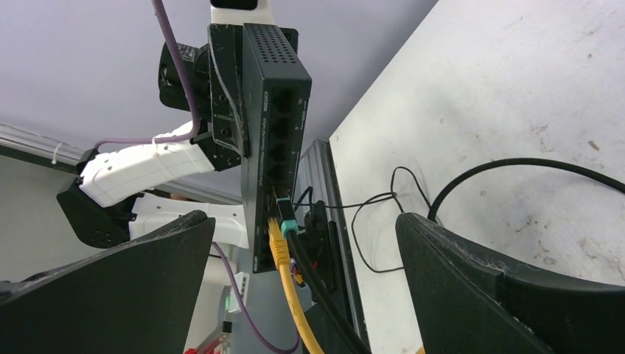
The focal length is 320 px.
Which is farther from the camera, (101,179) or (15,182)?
(15,182)

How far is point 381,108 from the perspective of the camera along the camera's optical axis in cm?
60.9

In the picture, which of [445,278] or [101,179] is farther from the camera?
[101,179]

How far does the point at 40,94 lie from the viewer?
64.1cm

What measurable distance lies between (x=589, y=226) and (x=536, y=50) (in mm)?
212

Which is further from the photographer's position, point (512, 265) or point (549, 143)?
point (549, 143)

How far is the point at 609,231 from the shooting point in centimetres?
26.0

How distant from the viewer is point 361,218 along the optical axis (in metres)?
0.552

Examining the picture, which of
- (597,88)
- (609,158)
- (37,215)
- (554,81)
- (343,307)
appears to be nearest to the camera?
(609,158)

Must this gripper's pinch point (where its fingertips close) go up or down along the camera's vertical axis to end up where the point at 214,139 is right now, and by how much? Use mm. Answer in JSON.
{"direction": "up", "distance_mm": 52}

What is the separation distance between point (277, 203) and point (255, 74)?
0.075 metres

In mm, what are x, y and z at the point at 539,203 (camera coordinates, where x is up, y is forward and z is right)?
(-26, 313, 226)

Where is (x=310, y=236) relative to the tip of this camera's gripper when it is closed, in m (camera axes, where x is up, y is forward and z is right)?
(-0.094, 0.453, 0.004)

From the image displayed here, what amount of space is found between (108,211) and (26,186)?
239.4cm

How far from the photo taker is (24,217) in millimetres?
2117

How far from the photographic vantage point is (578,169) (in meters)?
0.292

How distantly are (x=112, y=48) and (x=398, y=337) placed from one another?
2.222ft

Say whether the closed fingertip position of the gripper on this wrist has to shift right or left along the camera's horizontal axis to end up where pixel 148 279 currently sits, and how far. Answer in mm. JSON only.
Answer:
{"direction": "left", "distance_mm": 43}

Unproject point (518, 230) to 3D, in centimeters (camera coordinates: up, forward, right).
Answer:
(-5.5, 32.1, 21.1)

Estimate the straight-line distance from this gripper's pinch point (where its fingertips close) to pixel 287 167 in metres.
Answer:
0.046

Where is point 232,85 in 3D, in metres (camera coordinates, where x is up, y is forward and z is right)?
(0.072, 0.255, -0.062)

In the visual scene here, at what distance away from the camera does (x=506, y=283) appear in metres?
0.069

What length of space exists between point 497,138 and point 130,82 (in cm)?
65.6

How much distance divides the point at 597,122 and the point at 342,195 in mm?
403

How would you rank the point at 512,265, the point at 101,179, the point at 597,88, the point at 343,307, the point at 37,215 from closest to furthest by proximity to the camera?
the point at 512,265
the point at 597,88
the point at 101,179
the point at 343,307
the point at 37,215

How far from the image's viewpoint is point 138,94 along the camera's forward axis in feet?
2.159

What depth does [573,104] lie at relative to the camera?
31.4cm
